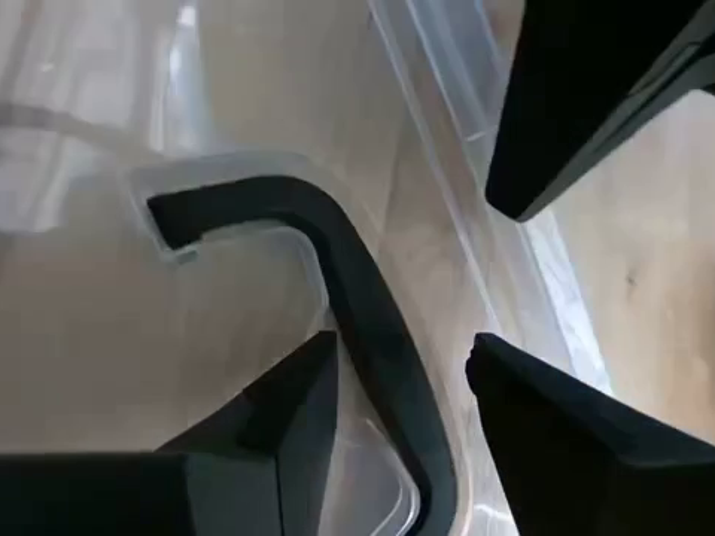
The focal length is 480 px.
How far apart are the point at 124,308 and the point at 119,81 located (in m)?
0.046

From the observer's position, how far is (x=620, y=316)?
17.3 cm

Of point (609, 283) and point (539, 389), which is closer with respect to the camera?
point (539, 389)

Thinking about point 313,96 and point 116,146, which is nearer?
point 116,146

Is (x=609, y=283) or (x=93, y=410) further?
(x=609, y=283)

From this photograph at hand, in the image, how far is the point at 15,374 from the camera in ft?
0.284

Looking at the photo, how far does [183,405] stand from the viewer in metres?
0.100

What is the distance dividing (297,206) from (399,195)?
1.20 inches

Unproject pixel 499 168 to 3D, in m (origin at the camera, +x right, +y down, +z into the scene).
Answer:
(0.036, -0.025, 0.121)

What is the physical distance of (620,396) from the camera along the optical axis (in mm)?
171

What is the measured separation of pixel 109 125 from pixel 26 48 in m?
0.019

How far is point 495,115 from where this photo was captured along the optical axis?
149mm

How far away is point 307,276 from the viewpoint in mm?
115

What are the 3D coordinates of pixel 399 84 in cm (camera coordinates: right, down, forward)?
(1.2, -5.1, 13.2)

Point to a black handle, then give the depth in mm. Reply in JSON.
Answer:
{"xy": [352, 283], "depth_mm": 118}

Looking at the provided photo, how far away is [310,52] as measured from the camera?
0.120 metres

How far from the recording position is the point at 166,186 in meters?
0.101

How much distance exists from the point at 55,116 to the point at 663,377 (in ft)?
0.692
